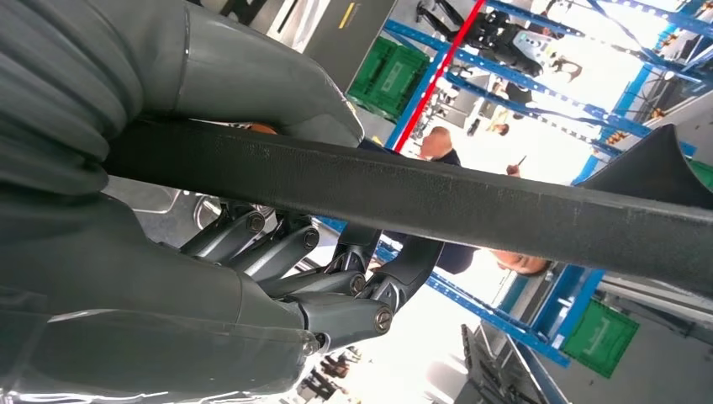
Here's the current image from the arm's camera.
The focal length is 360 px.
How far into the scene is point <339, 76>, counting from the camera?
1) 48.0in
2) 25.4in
2)
